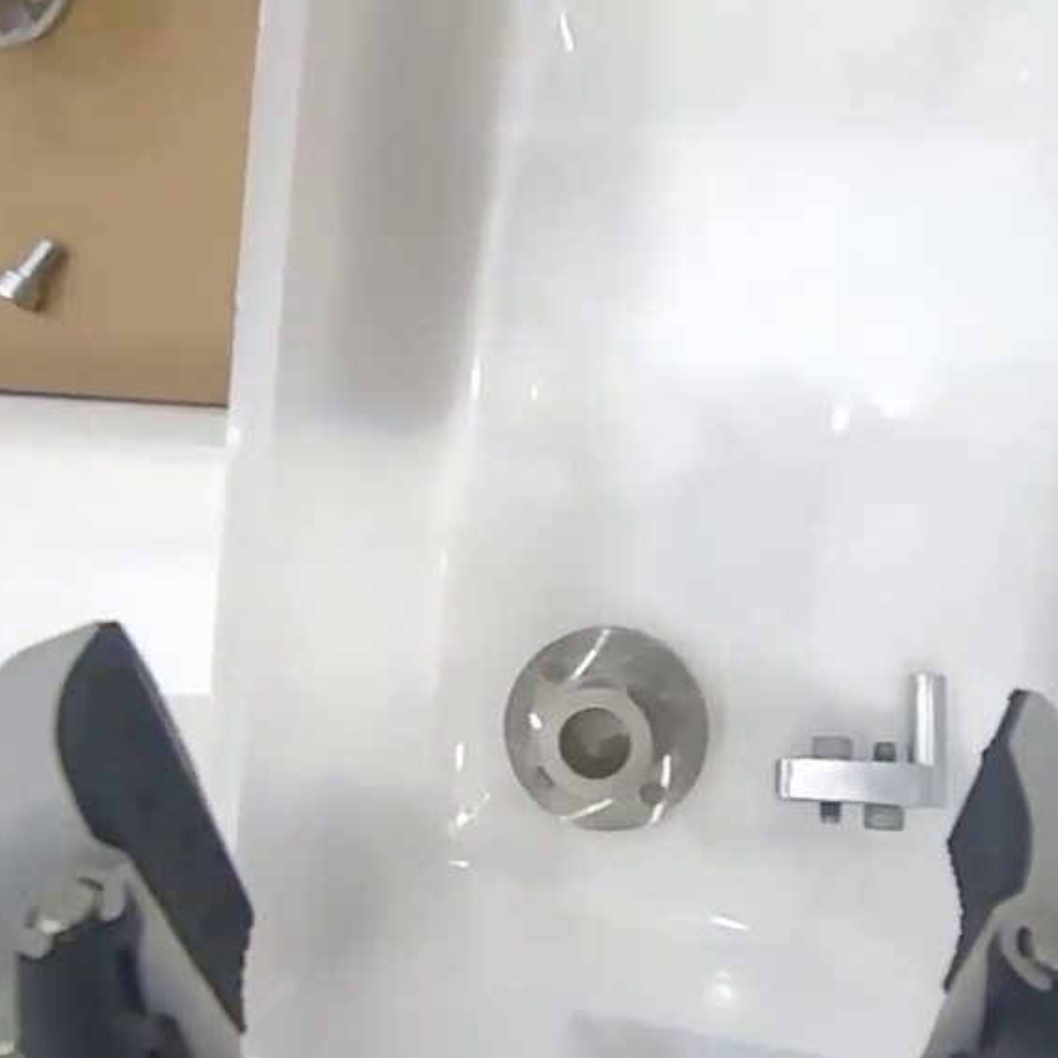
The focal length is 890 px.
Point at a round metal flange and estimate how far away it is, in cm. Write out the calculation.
Position in the image: (607, 724)
Edges: (504, 728), (709, 728)
Span in the image = 709 − 504 = 205 px
Physical span ≈ 5.5 cm
Distance from the camera = focal length × physical span / span in the image = 890 × 5.5 / 205 = 23.9 cm
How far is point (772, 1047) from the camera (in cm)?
24.9
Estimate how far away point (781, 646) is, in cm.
23.6
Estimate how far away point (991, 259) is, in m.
0.22
